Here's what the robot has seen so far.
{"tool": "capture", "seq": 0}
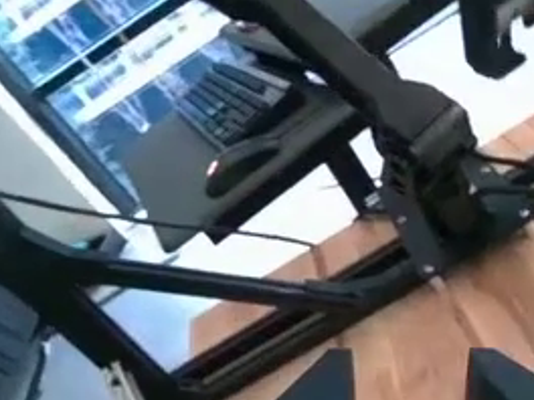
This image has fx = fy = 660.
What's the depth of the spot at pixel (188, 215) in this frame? The depth at the spot at pixel (188, 215) is 38.3 inches.
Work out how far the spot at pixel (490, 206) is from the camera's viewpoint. The spot at pixel (490, 206) is at a depth of 24.5 inches.
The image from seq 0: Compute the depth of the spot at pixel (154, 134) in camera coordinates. The range from the camera to the spot at pixel (154, 134) is 56.1 inches.
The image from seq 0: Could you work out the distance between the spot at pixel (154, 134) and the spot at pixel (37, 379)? The distance from the spot at pixel (154, 134) to the spot at pixel (37, 379) is 83.1 inches.
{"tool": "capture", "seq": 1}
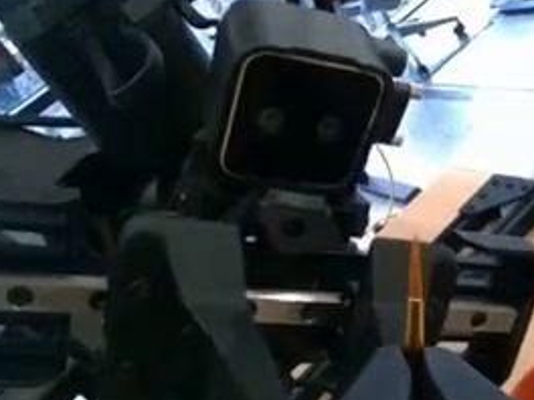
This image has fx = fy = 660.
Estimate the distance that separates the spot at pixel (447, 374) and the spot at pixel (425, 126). From the spot at pixel (447, 374) to the spot at pixel (425, 126) it is 114.3 inches.
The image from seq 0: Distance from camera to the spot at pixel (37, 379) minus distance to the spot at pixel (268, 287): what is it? From the camera, the spot at pixel (37, 379) is more distant than the spot at pixel (268, 287) by 97.4 inches.
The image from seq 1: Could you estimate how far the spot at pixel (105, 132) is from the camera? The depth of the spot at pixel (105, 132) is 10.0 inches.
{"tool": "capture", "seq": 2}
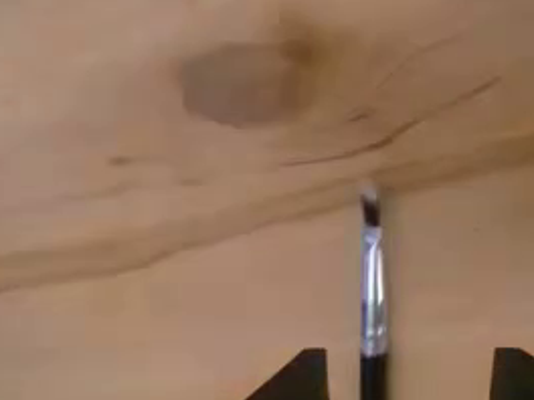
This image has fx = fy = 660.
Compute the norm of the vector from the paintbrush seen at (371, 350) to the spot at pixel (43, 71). The actual distance between the paintbrush seen at (371, 350) and the spot at pixel (43, 71) is close to 3.6 inches.
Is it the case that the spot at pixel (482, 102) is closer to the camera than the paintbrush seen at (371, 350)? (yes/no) Yes
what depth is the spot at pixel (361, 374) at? From where the picture was taken, the spot at pixel (361, 374) is about 5.9 inches away.
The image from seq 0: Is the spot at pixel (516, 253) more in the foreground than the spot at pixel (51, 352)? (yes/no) Yes
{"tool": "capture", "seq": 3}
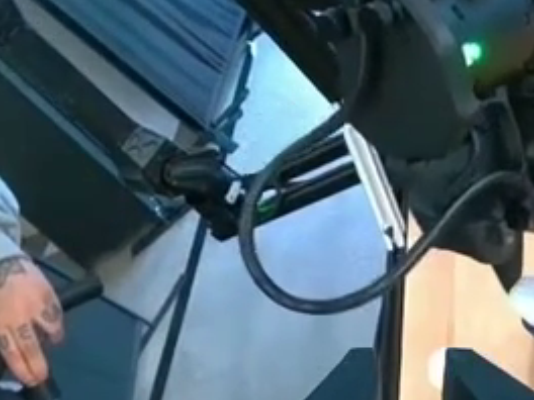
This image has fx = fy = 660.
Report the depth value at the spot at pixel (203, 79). Along the camera's viewing axis, the spot at pixel (203, 79) is 122.0 inches out.
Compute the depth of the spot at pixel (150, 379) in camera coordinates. Looking through the camera, the spot at pixel (150, 379) is about 90.8 inches away.
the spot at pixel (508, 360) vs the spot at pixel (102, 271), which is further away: Of the pair the spot at pixel (508, 360) and the spot at pixel (102, 271), the one farther out is the spot at pixel (102, 271).
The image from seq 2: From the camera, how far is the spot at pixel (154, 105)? The range from the camera to the spot at pixel (154, 105) is 5.5 inches.
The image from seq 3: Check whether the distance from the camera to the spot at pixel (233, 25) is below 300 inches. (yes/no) Yes
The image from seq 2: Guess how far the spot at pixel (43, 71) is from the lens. The image puts the spot at pixel (43, 71) at a depth of 5.8 inches.
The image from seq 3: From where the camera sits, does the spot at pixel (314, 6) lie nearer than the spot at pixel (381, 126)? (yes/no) No
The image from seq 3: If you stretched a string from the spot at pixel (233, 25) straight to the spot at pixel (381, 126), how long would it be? The distance of the spot at pixel (233, 25) from the spot at pixel (381, 126) is about 127.5 inches.
